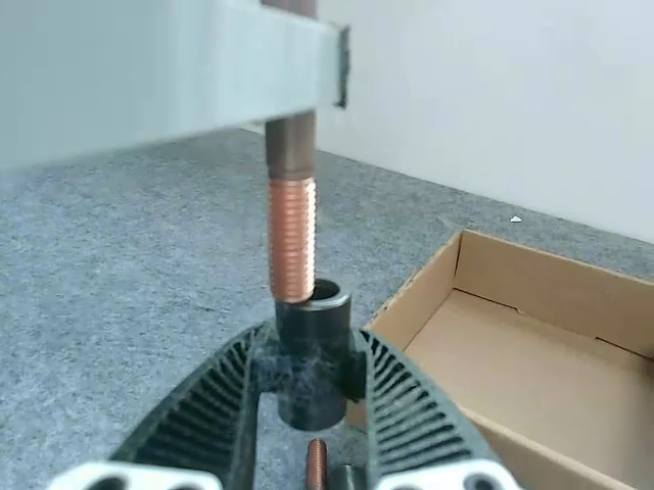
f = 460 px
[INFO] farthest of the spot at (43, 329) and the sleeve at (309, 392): The spot at (43, 329)
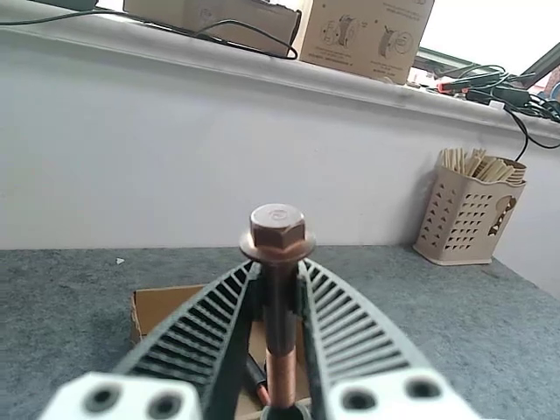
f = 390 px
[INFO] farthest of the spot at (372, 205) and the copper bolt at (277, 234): The spot at (372, 205)
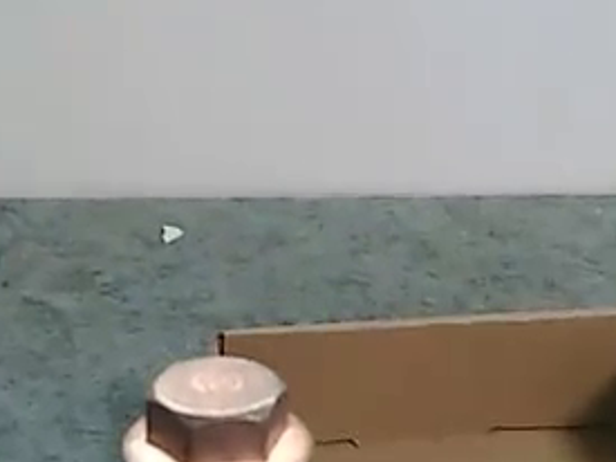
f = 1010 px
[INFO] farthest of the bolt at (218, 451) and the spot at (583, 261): The spot at (583, 261)
